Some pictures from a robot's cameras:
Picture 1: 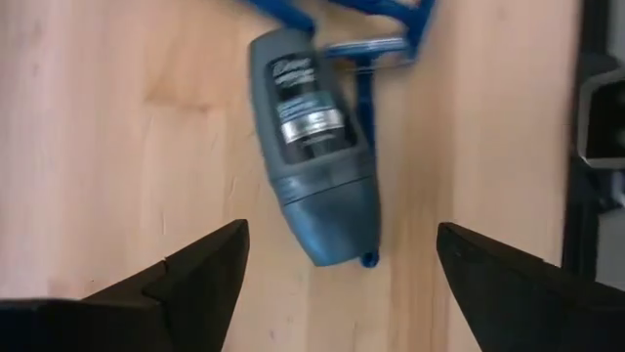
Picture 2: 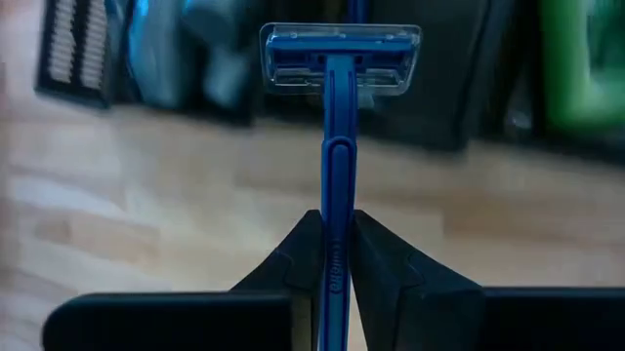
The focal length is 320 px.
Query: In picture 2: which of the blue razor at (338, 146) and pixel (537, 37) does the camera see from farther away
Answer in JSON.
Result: {"estimate": "pixel (537, 37)"}
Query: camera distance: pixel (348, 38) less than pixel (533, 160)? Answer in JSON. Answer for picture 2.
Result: {"estimate": true}
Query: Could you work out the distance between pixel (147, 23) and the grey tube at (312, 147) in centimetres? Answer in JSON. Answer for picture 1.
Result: {"estimate_cm": 11.6}
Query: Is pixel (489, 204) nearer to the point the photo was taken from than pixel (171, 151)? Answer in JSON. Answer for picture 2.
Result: {"estimate": true}
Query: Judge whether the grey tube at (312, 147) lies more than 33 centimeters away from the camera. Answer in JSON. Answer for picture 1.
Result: {"estimate": false}
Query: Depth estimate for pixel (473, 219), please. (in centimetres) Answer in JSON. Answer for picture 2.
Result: {"estimate_cm": 17.7}
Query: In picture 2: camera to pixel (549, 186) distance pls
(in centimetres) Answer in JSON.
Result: {"estimate_cm": 16.2}
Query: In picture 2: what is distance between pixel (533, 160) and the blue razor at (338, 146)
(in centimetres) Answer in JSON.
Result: {"estimate_cm": 13.2}
